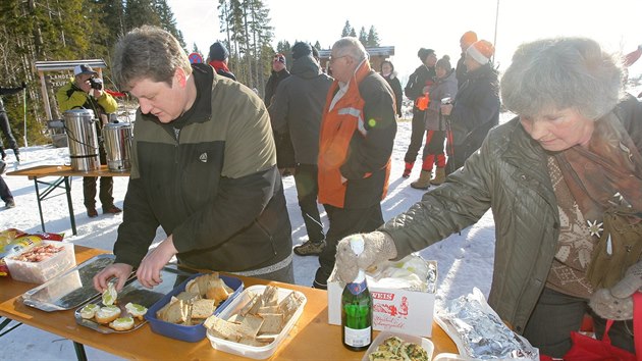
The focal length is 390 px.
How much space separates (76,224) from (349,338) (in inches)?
215

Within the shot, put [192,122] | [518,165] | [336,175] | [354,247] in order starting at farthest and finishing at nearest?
[336,175] > [192,122] > [518,165] > [354,247]

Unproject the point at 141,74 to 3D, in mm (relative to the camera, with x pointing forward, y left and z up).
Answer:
(1565, 726, 426)

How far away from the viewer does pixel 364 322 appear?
1.33 m

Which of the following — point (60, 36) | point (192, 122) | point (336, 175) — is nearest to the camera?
point (192, 122)

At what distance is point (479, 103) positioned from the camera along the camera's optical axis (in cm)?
446

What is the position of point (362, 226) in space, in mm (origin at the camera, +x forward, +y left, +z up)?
(3352, -357, -401)

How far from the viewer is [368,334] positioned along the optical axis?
1.34m

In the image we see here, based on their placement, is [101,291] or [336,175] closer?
[101,291]

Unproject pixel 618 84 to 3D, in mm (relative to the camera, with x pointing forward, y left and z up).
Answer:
(1279, -979, 318)

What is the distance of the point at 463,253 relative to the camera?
13.9ft

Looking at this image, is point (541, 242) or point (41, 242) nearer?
point (541, 242)

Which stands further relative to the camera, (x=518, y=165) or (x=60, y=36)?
(x=60, y=36)

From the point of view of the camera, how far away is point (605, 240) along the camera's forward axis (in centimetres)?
148

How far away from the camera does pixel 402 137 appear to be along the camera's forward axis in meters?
12.8

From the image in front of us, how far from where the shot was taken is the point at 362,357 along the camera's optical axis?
1.32 m

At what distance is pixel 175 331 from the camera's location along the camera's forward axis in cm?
144

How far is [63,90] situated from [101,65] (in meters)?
6.89

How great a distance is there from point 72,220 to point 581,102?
5.60 metres

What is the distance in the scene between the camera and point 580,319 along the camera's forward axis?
1784 mm

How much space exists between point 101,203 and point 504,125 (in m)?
6.17

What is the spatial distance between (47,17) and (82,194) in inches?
579

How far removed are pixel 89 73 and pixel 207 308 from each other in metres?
5.45
